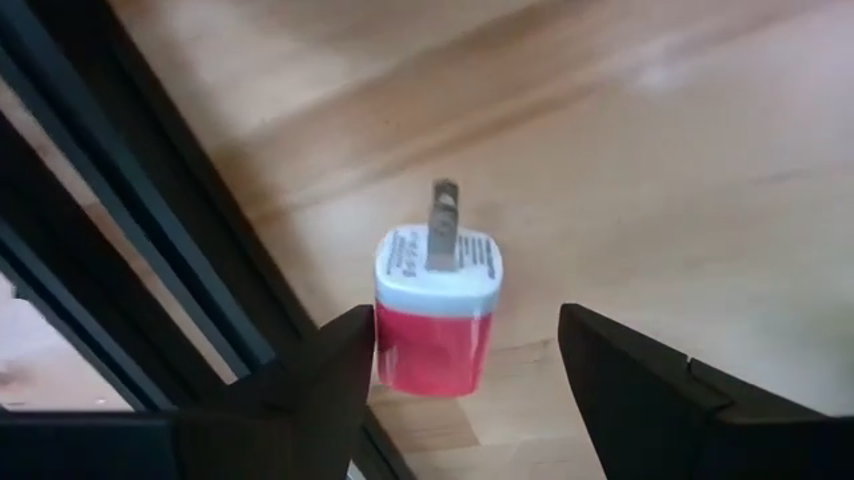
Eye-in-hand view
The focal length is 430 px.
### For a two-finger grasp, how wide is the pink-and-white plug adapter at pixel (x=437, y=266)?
2.9 cm

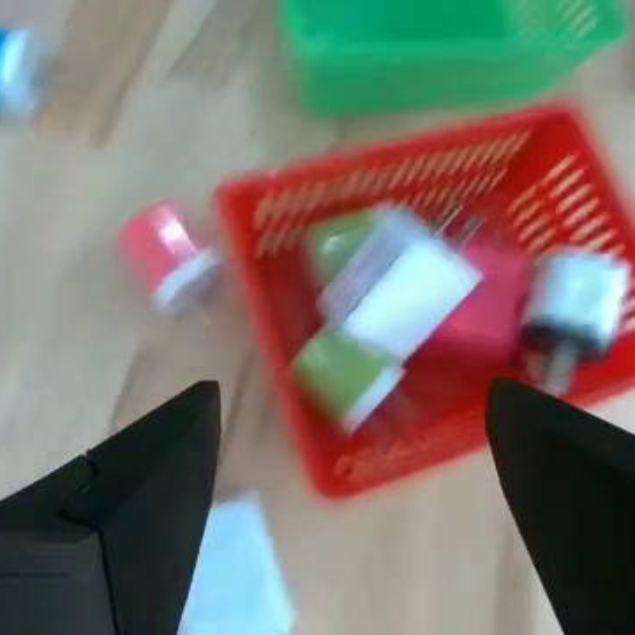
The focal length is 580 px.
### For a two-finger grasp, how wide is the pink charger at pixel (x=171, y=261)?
2.7 cm

